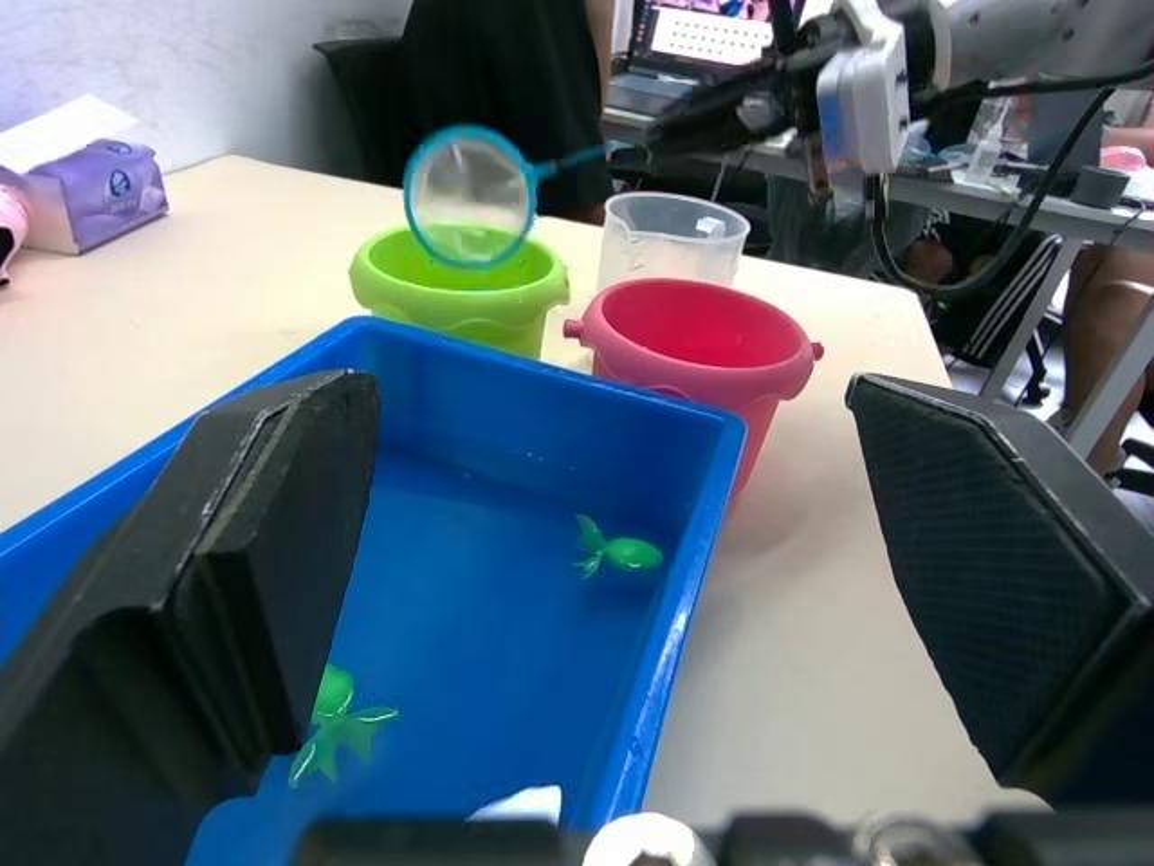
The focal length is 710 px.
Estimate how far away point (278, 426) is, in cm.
6.9
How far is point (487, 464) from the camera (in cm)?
33.2
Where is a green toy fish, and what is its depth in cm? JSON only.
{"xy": [338, 726], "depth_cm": 22.0}
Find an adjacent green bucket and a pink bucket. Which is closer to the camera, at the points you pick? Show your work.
Adjacent green bucket: pixel (494, 307), depth: about 33.9 cm
Pink bucket: pixel (707, 343), depth: about 38.0 cm
Comparison: 33.9 < 38.0
Closer to the camera: adjacent green bucket
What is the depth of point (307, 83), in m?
0.885
